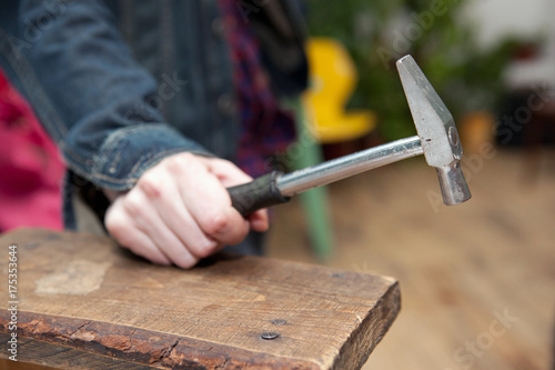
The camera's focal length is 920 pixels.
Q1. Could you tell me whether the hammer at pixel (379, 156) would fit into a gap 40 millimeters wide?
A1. No

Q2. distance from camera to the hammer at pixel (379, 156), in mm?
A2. From the lens, the hammer at pixel (379, 156) is about 564 millimeters away.

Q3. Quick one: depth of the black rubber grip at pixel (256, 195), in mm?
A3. In this image, the depth of the black rubber grip at pixel (256, 195) is roughly 620 millimeters.

